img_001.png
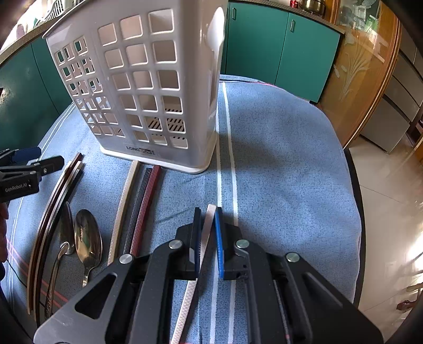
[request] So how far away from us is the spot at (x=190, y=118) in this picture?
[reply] 10.1cm
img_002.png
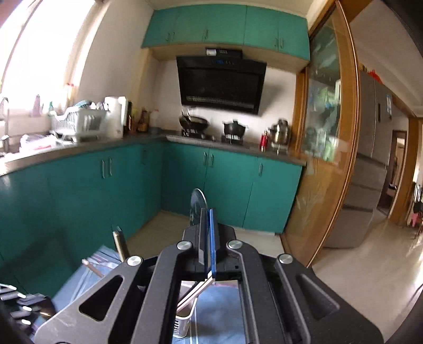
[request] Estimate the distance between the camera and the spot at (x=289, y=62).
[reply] 126.6cm
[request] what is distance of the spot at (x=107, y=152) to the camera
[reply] 74.9cm
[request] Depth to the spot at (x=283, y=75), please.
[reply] 154.1cm
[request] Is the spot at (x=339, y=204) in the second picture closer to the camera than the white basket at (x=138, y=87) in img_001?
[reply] no
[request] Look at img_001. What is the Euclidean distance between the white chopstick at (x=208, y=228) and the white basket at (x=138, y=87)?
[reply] 11.3cm
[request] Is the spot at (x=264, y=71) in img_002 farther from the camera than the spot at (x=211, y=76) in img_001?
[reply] yes
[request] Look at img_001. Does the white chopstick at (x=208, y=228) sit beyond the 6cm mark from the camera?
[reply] yes
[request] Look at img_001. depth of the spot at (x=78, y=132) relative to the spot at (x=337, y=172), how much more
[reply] 3.4cm
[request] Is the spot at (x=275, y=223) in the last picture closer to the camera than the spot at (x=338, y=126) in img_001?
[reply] no
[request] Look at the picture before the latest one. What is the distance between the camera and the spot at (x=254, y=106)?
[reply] 19.9cm
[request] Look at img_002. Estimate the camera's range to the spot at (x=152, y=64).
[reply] 158.6cm
